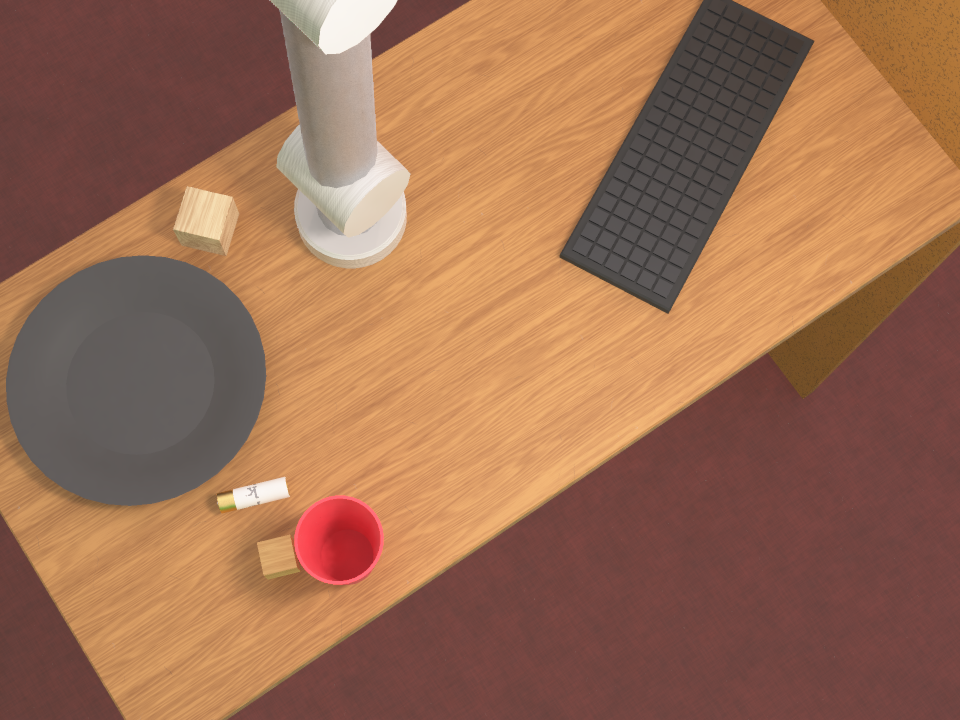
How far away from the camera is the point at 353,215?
137.0 cm

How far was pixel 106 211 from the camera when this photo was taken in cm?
243.9

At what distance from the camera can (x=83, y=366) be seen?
1.476 meters

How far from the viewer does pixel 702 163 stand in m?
1.536

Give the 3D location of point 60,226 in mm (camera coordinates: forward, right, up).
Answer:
(2430, -712, 227)

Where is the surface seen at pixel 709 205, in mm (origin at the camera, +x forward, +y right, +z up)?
(1523, 244, 164)

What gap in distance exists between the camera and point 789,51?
1.576 metres

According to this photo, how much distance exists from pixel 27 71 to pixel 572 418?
1.471 meters

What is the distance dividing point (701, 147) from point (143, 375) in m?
0.638

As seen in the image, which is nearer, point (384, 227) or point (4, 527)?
point (384, 227)

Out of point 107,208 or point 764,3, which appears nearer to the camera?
point 764,3

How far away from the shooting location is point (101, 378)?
1.473 m

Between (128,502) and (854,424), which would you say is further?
(854,424)

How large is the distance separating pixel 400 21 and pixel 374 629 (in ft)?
3.497

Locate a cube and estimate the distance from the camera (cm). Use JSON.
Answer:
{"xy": [206, 221], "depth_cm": 147.3}

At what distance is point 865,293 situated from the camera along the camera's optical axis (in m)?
1.938

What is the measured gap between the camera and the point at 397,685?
2239mm

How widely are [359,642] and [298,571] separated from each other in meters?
0.864
